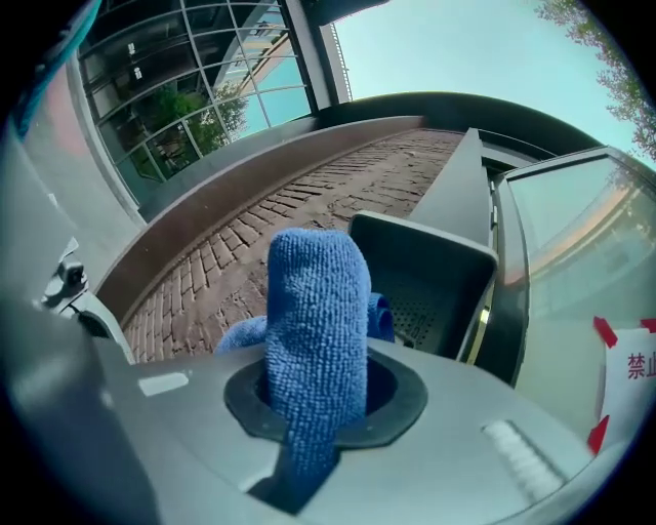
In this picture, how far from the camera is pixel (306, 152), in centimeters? 92.5 cm
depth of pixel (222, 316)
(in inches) 13.4 in
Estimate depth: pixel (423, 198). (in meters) 0.283 m
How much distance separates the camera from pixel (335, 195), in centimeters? 63.1 cm
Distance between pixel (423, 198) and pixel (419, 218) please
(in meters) 0.082 m
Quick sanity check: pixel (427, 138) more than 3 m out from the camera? nope
